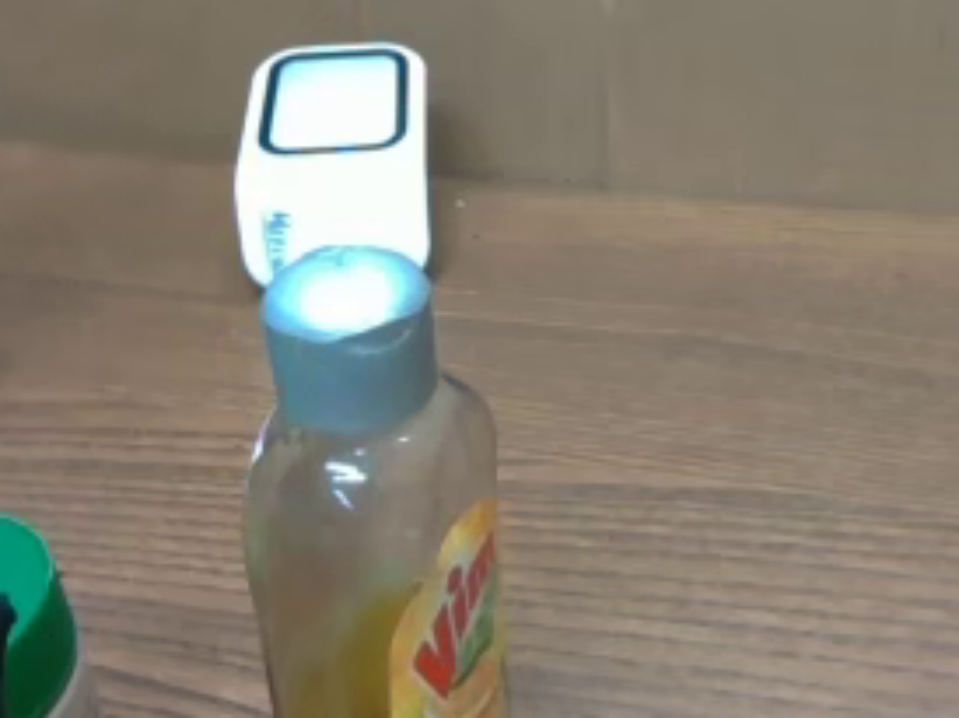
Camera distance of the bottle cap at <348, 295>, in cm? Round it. Roughly 21 cm from the viewpoint.
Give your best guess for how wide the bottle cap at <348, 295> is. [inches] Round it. 1 in
